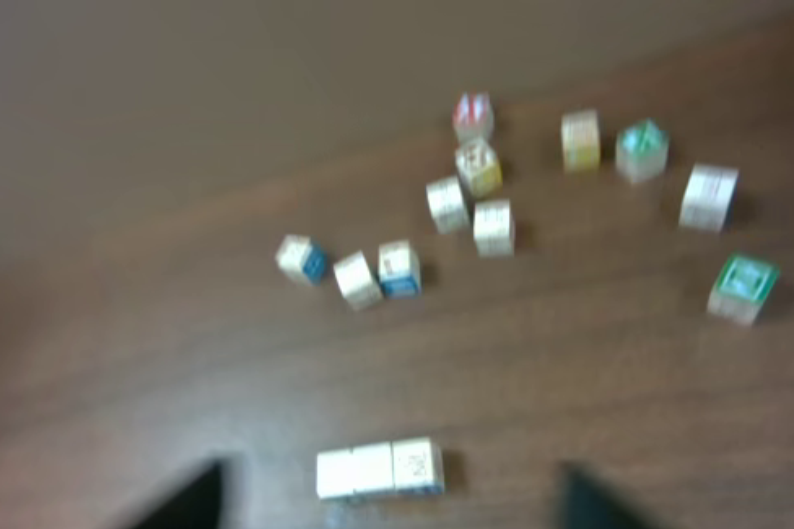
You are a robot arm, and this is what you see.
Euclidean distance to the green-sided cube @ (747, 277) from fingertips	35.2 cm.
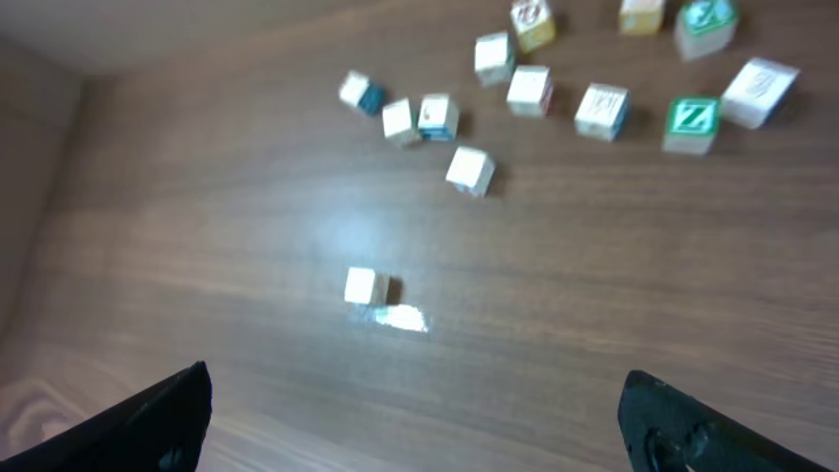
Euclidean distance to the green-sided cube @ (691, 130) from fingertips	31.3 cm.
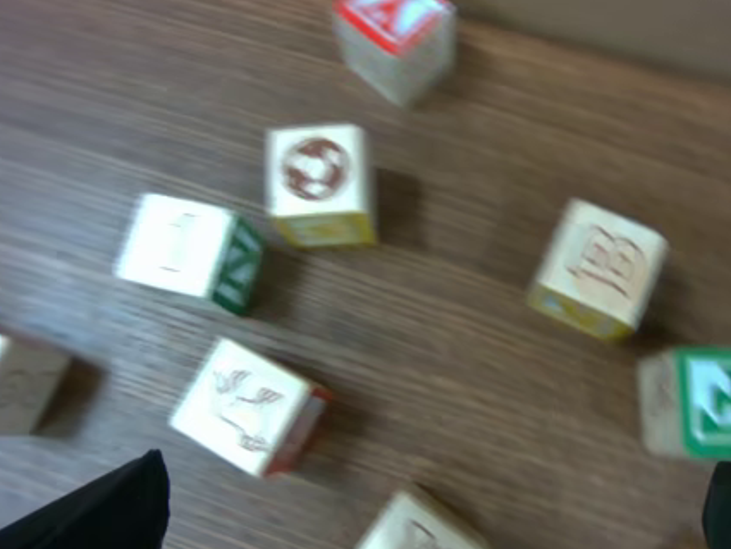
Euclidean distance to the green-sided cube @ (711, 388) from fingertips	10.0 cm.
